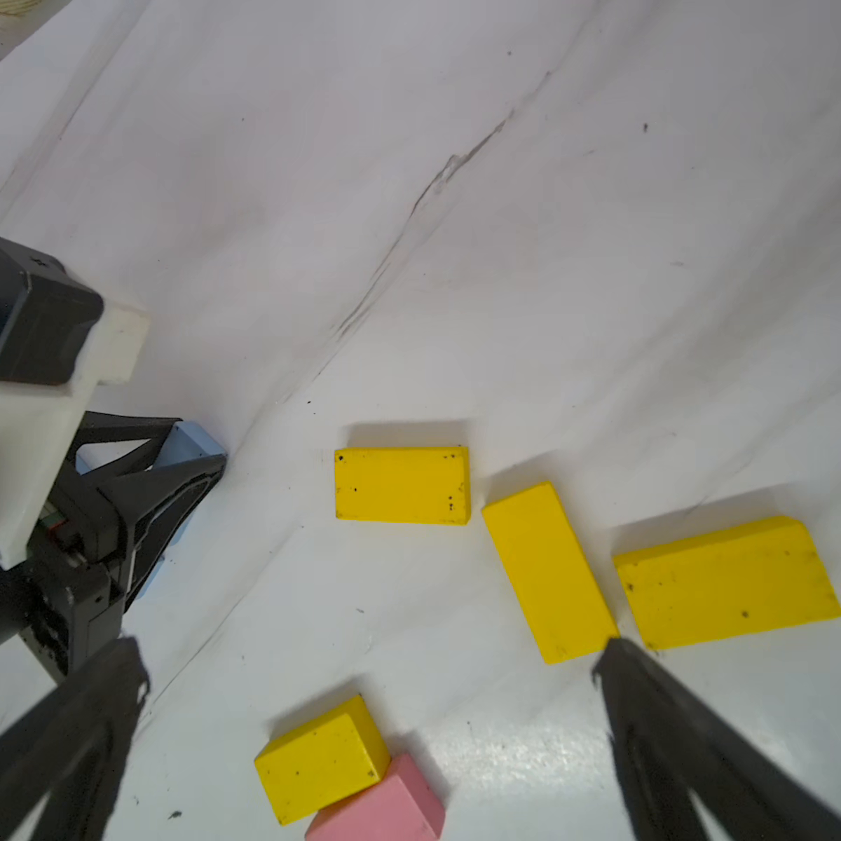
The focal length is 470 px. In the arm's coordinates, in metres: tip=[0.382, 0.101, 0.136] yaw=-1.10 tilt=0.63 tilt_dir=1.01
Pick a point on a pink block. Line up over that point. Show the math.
Pink block: pixel (397, 810)
Going straight down, the gripper lands at: (467, 544)
Offset right in the image ≈ -0.028 m
Offset up in the image ≈ -0.106 m
Image right, in the arm's axes = (cos(yaw), sin(yaw)) = (cos(-1.10), sin(-1.10)) = (0.454, -0.891)
Image up, in the arm's axes = (-sin(yaw), cos(yaw)) = (0.891, 0.454)
Move = offset right * image right + offset up * image up = -0.028 * (0.454, -0.891) + (-0.106) * (0.891, 0.454) = (-0.107, -0.023) m
Target = tip + move = (0.382, 0.101) + (-0.107, -0.023) = (0.275, 0.078) m
Length of the move = sqrt((-0.107)^2 + (-0.023)^2) = 0.109 m
Lined up to begin with (within 0.02 m)? 0.109 >= 0.02, so no
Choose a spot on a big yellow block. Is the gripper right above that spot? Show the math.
Big yellow block: pixel (332, 757)
Going straight down, the gripper lands at: (467, 544)
Offset right in the image ≈ -0.059 m
Offset up in the image ≈ -0.092 m
Image right, in the arm's axes = (cos(yaw), sin(yaw)) = (cos(-1.10), sin(-1.10)) = (0.454, -0.891)
Image up, in the arm's axes = (-sin(yaw), cos(yaw)) = (0.891, 0.454)
Move = offset right * image right + offset up * image up = -0.059 * (0.454, -0.891) + (-0.092) * (0.891, 0.454) = (-0.109, 0.011) m
Target = tip + move = (0.382, 0.101) + (-0.109, 0.011) = (0.273, 0.112) m
Length of the move = sqrt((-0.109)^2 + 0.011^2) = 0.110 m
Lined up (within 0.02 m)? 0.110 >= 0.02, so no
